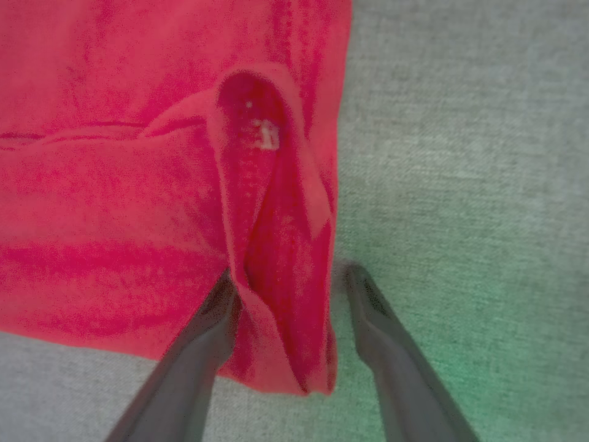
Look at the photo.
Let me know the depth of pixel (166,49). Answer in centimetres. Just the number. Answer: 8.7
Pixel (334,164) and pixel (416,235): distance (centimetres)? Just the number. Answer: 3.1
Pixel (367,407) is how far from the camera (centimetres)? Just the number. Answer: 9.5
